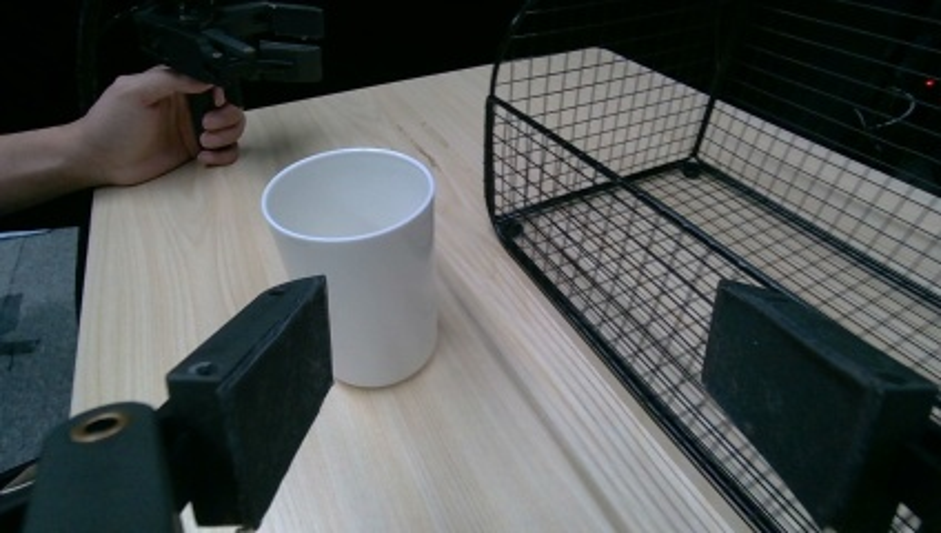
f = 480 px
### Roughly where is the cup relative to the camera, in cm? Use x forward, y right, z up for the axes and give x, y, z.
(24.7, -6.3, 3.2)

